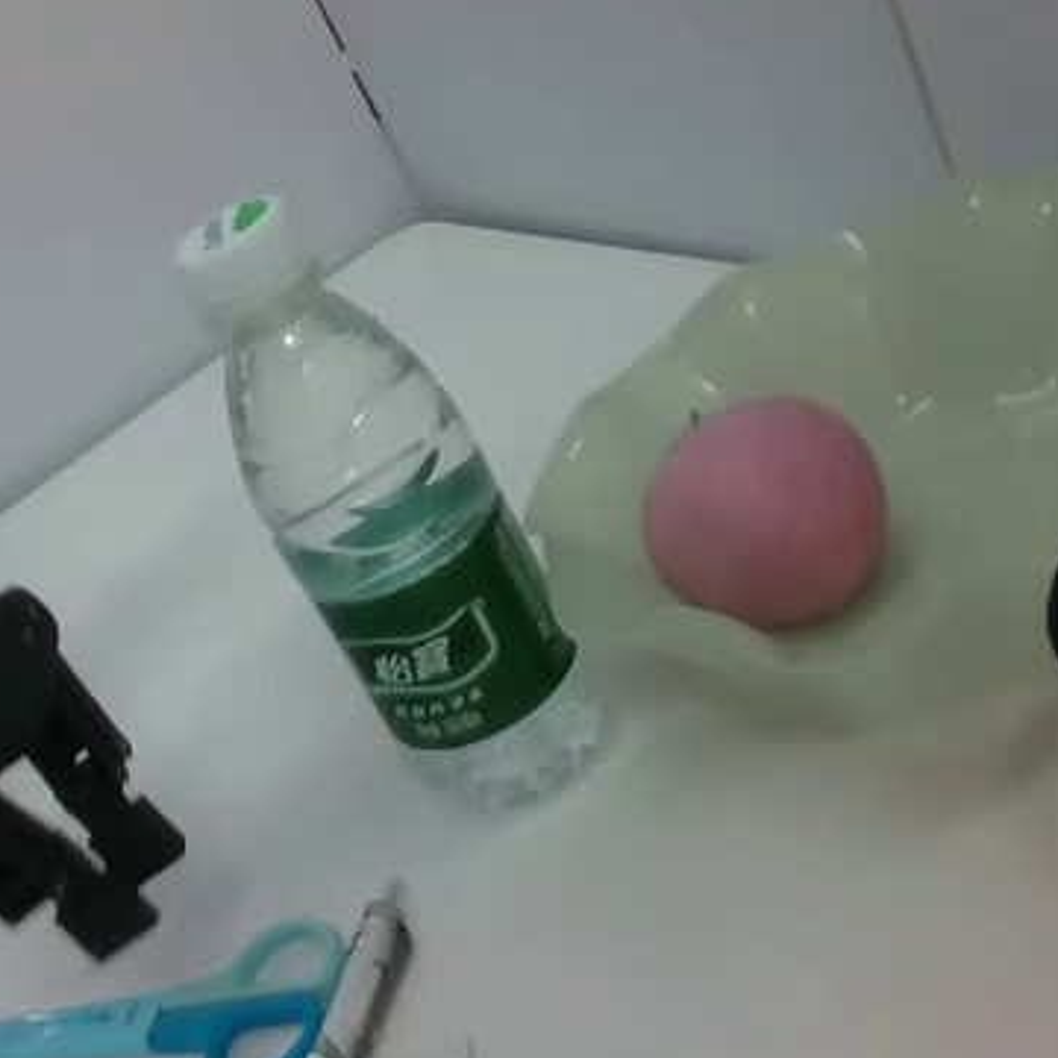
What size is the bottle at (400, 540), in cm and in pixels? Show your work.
True size ≈ 18.0 cm
Opposite edges: (226, 213), (537, 797)
Size in the image = √((537 - 226)² + (797 - 213)²) = 662 px
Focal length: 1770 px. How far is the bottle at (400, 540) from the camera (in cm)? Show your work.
Distance from the camera = focal length · true size / size in the image = 1770 · 18.0 / 662 = 48.1 cm
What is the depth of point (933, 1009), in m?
0.38
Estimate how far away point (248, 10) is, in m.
0.88
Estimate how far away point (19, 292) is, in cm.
86.1
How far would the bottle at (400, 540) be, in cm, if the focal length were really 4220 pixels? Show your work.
Distance from the camera = focal length · true size / size in the image = 4220 · 18.0 / 662 = 114.7 cm
